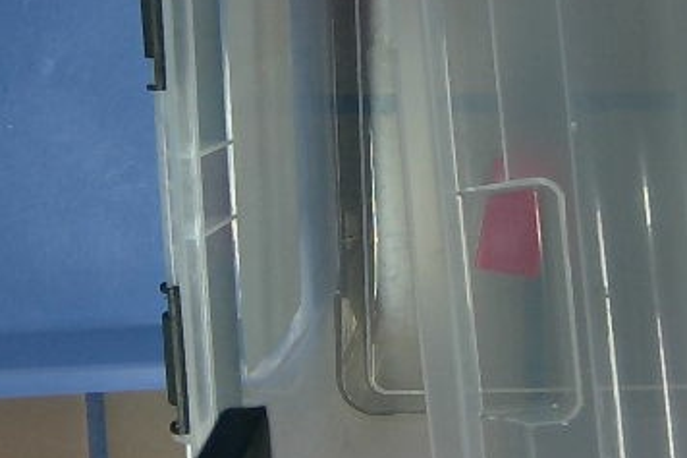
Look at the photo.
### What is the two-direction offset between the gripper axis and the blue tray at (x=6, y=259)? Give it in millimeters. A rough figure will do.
left 258 mm / down 62 mm

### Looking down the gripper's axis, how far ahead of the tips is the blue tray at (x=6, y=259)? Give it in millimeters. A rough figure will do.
305 mm

